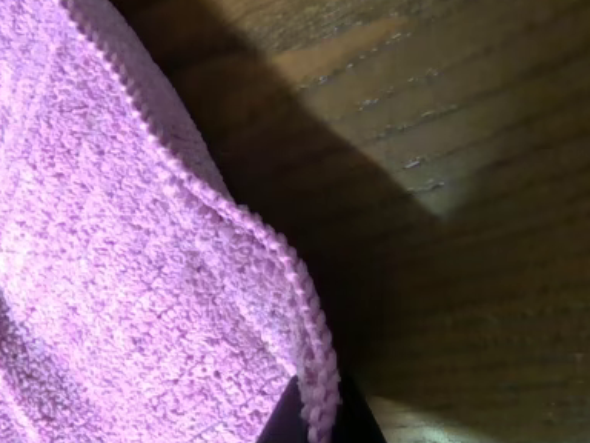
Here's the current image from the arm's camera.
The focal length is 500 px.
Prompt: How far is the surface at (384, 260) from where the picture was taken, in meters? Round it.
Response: 0.09 m

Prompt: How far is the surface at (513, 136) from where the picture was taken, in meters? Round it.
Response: 0.07 m

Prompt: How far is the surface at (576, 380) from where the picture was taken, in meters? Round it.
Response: 0.07 m

